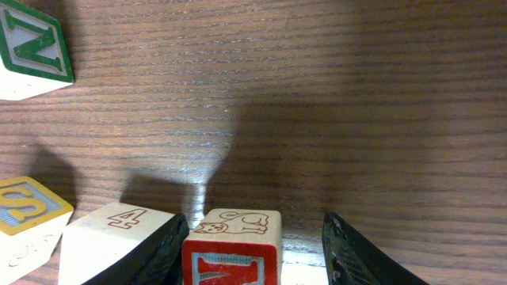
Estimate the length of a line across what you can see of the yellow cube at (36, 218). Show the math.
Real size ~ 3.9 cm
Edges: (36, 181), (36, 267)
Size in the image = 267 - 181 = 86 px
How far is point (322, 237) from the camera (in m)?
0.085
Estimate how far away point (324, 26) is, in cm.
9.8
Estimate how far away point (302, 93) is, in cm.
10.1
